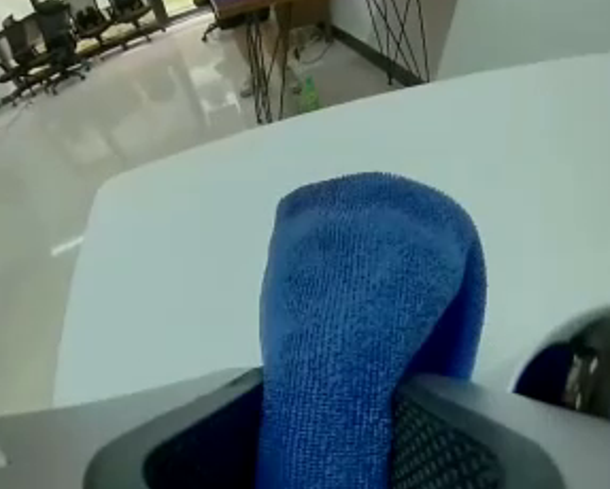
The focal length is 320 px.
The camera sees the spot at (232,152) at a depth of 255 mm.
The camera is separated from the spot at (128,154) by 1670 mm.
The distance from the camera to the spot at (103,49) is 2711 mm.
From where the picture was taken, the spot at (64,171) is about 1728 mm away.
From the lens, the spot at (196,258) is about 197 mm away.
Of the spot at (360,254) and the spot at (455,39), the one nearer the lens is the spot at (360,254).
